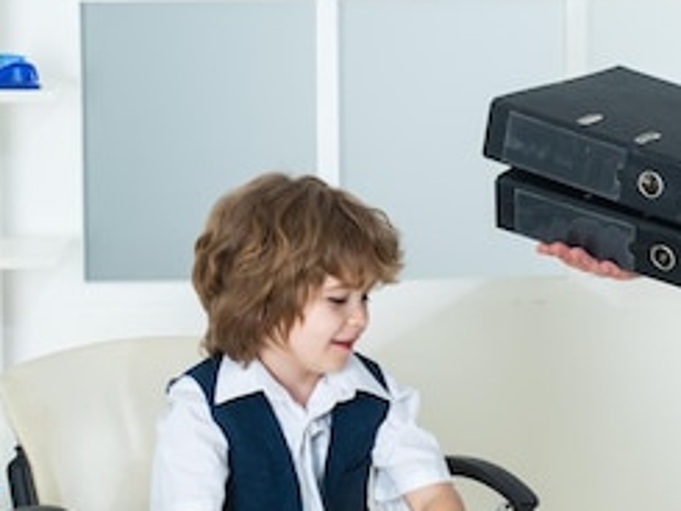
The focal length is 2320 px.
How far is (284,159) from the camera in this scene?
409 centimetres

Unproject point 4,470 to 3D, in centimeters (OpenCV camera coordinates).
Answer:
(-53, 34, 368)

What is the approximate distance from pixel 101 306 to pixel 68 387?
0.83 metres

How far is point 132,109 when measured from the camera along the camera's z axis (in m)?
4.08

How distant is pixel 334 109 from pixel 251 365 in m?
1.20

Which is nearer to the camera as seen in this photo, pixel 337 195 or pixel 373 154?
pixel 337 195

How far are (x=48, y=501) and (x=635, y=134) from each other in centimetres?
103

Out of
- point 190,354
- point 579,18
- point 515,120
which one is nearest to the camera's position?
point 515,120

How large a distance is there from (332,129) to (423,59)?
0.66ft

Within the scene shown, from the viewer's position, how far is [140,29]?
4.06m

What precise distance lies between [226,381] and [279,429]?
0.09 meters

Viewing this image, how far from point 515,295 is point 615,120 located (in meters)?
1.38

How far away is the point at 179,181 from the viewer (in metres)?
4.10

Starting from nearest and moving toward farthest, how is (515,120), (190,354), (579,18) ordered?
(515,120), (190,354), (579,18)

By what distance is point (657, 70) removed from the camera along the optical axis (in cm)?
407

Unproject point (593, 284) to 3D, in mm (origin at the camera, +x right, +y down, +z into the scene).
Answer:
(449, 52, 4110)

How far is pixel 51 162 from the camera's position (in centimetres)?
410

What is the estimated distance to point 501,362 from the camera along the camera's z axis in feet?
13.6

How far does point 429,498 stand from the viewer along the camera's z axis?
117 inches

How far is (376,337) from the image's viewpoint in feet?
13.6

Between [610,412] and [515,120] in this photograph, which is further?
[610,412]

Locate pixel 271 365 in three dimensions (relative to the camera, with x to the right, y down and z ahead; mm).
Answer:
(-88, 139, 2956)
